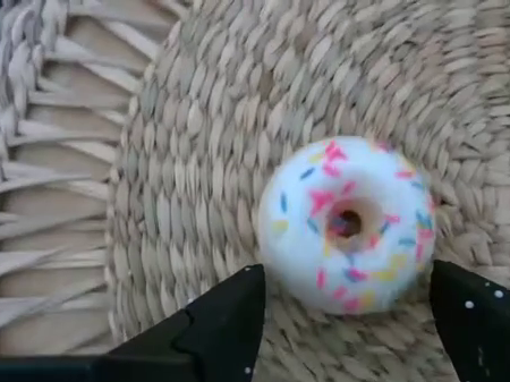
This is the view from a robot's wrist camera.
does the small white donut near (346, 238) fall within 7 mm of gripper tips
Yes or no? no
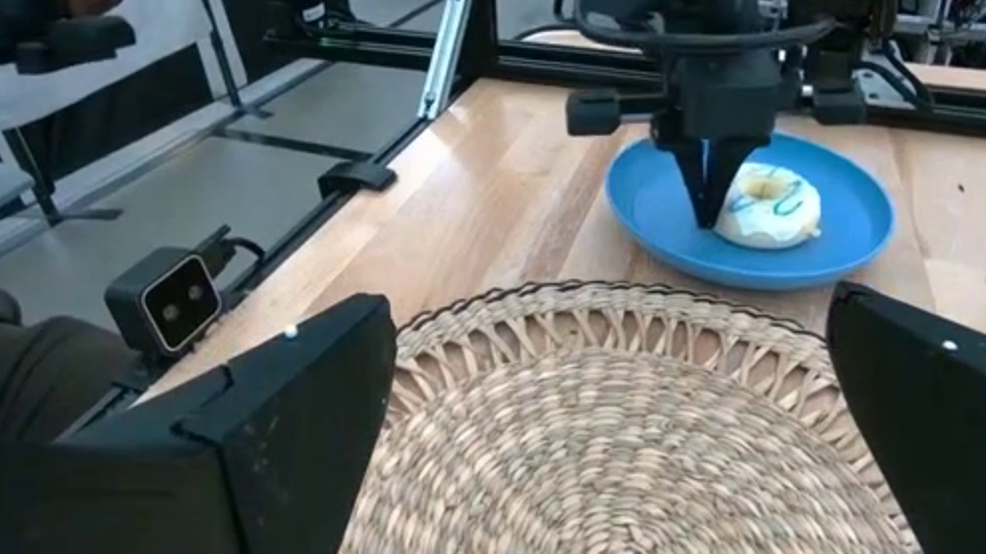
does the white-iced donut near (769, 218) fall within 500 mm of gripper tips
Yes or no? yes
